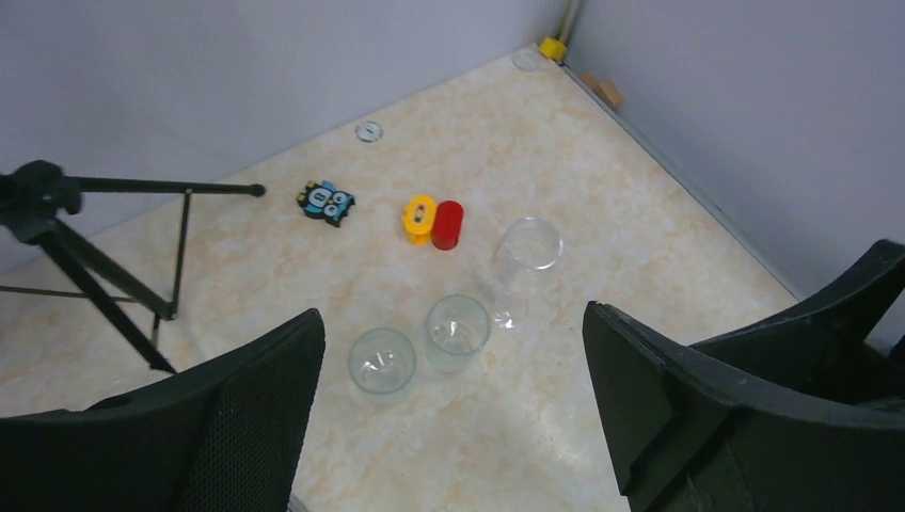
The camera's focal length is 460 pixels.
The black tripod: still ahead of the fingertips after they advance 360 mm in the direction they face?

no

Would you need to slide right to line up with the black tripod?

no

